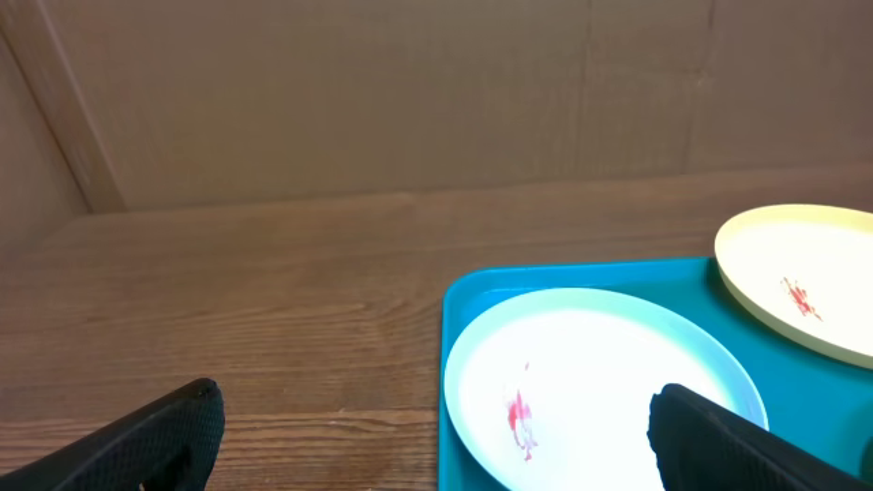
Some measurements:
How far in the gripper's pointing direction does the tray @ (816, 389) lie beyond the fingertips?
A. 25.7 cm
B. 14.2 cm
B.
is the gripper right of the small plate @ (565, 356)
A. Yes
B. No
B.
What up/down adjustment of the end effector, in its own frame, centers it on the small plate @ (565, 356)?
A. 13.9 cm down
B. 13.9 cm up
A.
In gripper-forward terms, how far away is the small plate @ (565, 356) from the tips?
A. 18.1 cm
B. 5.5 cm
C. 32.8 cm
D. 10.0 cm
A.
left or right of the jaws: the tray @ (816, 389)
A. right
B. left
A.
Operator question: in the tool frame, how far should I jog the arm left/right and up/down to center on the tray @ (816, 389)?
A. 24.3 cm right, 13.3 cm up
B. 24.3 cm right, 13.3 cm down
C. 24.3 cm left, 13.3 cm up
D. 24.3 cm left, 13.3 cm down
B.
